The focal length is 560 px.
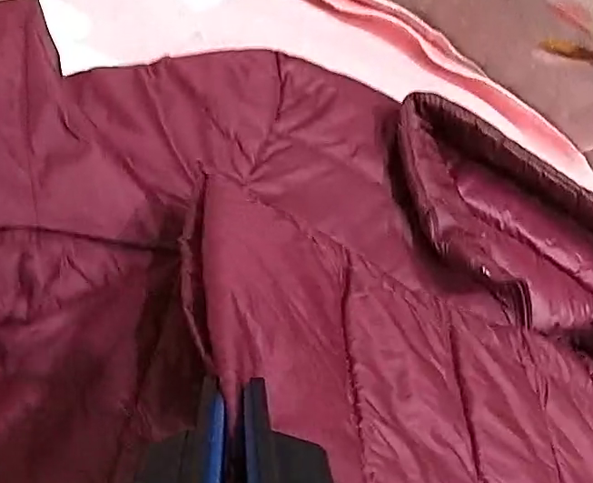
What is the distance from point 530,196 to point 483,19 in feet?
0.516

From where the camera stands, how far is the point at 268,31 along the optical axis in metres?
0.360

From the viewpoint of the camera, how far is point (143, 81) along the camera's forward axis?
0.264 meters

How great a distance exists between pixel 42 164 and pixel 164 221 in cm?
5.3

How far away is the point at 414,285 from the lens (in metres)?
0.256

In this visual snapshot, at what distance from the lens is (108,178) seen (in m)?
0.208

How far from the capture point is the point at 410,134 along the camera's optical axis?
28.9 cm

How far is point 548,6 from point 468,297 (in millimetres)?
239

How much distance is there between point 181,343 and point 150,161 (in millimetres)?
87

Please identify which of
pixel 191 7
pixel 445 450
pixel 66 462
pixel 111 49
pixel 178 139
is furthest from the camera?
pixel 191 7

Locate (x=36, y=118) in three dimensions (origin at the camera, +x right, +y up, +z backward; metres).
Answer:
(-0.101, 0.049, -0.198)

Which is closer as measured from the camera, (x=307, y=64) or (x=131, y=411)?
(x=131, y=411)

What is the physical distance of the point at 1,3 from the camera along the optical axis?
216 millimetres

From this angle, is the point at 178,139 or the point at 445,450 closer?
the point at 445,450

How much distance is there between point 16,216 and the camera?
177 mm

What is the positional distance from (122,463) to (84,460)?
0.036ft

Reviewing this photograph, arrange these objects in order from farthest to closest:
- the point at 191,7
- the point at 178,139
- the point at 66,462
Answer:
the point at 191,7
the point at 178,139
the point at 66,462

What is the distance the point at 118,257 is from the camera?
0.196 m

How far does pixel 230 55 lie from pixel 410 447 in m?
0.218

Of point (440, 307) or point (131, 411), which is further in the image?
point (440, 307)

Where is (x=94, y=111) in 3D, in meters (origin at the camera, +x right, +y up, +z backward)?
(-0.089, 0.058, -0.231)

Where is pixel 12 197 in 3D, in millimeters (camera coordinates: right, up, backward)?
(-100, 16, -179)

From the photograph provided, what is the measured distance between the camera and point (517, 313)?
10.86 inches
